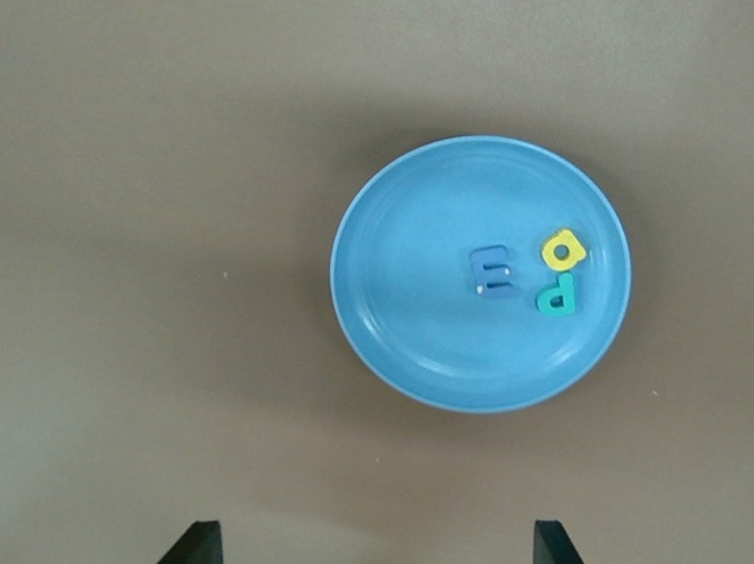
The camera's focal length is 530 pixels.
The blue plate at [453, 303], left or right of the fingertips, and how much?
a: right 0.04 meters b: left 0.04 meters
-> a
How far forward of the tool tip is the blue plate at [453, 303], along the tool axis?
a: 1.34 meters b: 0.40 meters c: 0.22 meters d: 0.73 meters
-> c
